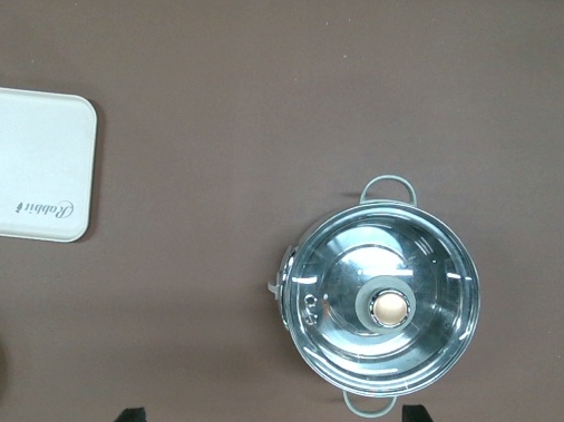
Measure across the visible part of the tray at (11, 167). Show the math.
Real size ≈ 22.2 cm
Opposite edges: (8, 236), (23, 90)
Apparent size = √((23 - 8)² + (236 - 90)²) = 147 px
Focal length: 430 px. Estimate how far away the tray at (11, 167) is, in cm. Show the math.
Depth = focal length · real size / apparent size = 430 · 22.2 / 147 = 64.9 cm
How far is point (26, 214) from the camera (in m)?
0.656
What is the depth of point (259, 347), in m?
0.669
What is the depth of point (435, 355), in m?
0.566
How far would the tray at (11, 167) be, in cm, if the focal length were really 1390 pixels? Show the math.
Depth = focal length · real size / apparent size = 1390 · 22.2 / 147 = 209.9 cm
